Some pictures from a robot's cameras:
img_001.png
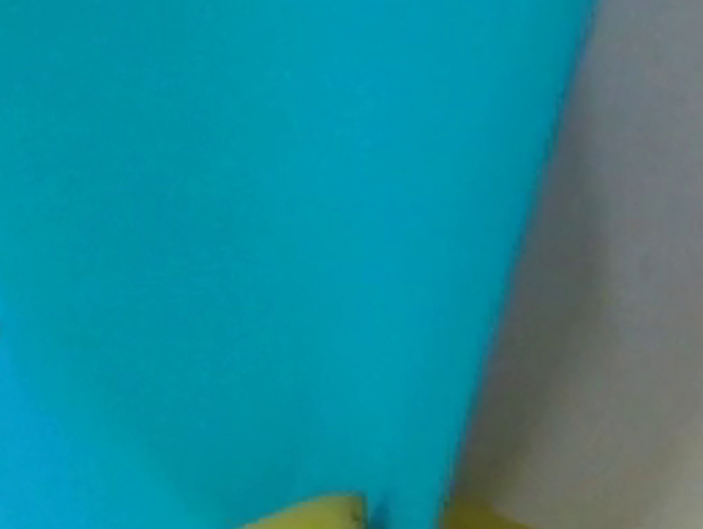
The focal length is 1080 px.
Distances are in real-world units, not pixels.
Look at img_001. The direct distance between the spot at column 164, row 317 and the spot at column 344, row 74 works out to 1.1 in.
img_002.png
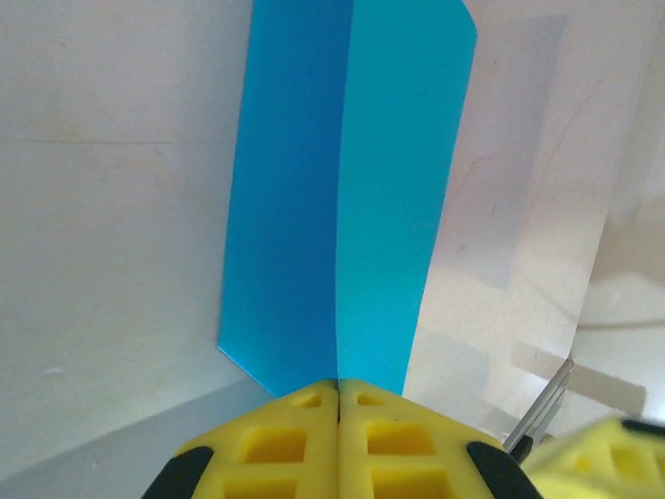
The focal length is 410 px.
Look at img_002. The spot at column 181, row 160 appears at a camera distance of 3.3 in.
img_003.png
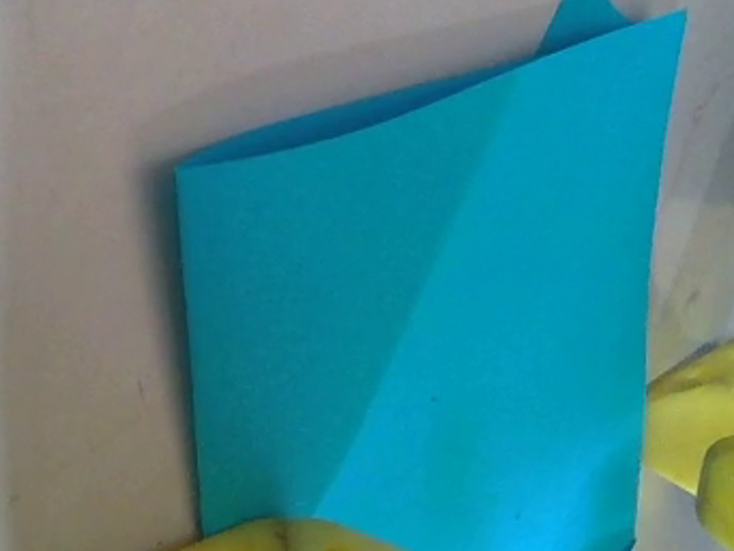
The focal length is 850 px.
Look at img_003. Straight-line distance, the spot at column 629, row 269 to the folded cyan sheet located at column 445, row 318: 2.1 in.
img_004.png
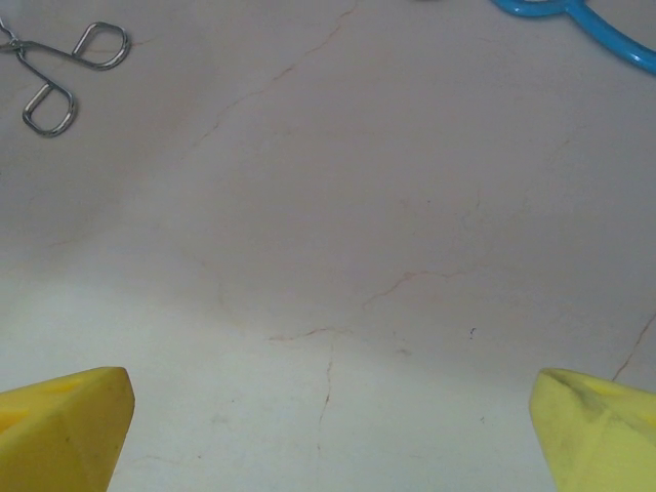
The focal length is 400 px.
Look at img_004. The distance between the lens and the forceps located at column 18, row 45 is 13.3 in.
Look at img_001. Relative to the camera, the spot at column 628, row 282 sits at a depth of 3.7 in.
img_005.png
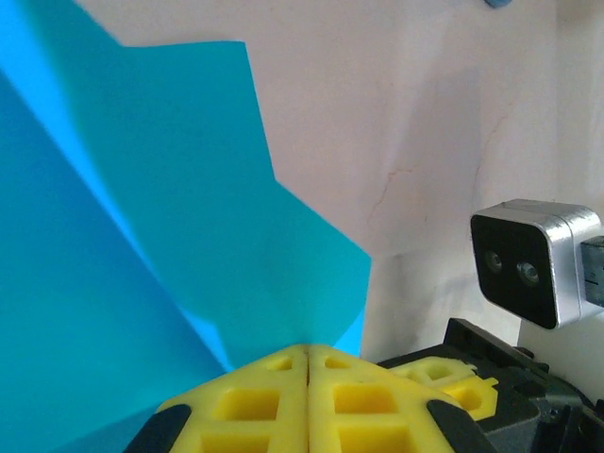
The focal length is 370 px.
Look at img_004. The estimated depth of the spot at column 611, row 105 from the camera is 8.8 in.
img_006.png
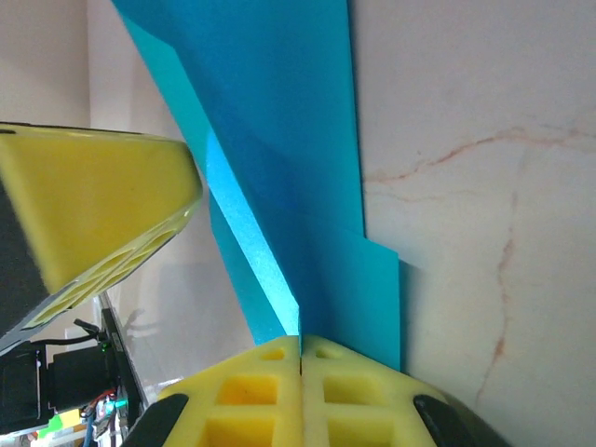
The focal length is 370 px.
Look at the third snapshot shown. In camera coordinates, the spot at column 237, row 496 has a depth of 3.4 in.
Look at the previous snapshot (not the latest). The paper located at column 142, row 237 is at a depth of 3.6 in.
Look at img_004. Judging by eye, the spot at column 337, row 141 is 9.9 in from the camera.
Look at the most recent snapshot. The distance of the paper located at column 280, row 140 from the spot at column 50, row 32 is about 25.8 in.
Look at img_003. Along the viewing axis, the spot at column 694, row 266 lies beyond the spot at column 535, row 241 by 2.3 in.
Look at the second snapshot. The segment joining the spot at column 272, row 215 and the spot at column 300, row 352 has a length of 1.4 in.
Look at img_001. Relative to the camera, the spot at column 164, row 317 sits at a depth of 4.0 in.
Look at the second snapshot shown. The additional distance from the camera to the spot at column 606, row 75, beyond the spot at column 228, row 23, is 9.6 in.
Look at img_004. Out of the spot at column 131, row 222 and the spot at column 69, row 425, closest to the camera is the spot at column 69, row 425.
